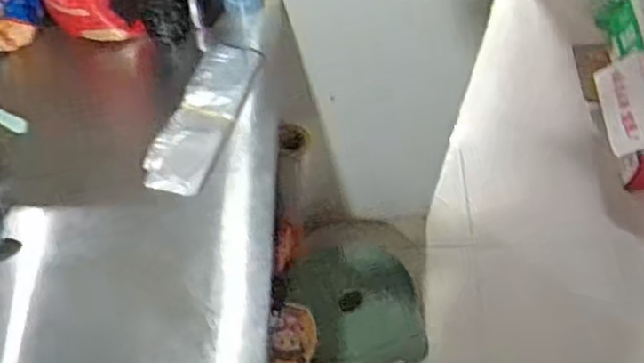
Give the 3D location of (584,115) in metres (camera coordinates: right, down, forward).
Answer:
(0.670, -0.168, 1.633)

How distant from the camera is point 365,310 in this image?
1.35 m

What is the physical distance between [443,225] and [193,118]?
2.999ft

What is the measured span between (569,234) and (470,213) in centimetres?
31.3

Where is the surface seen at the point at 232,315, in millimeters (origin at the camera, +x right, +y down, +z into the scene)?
(-94, 140, 704)

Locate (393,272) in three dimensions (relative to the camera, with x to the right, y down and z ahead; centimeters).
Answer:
(14.5, 18.3, 133.2)

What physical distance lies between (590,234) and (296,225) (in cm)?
80.4

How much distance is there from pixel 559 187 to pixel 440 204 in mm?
362

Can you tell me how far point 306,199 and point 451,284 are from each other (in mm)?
416

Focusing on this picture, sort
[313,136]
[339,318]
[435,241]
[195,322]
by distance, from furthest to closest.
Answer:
[435,241] > [339,318] > [313,136] > [195,322]

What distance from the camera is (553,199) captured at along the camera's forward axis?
1712mm

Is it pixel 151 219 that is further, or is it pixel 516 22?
pixel 516 22

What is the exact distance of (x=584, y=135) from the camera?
1628 millimetres

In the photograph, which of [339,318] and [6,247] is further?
[339,318]

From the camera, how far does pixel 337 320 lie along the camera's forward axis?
4.440 feet

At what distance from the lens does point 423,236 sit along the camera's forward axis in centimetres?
155.2

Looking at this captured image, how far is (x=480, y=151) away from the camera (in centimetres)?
176.5

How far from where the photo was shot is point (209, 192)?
2.478 feet

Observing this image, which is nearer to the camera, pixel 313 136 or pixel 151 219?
pixel 151 219

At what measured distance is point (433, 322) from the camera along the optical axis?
145.8 cm

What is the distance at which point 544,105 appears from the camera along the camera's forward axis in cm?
166.3

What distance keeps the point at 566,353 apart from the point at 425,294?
1.074 feet

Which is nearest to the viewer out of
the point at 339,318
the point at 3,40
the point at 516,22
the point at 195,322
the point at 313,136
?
the point at 195,322
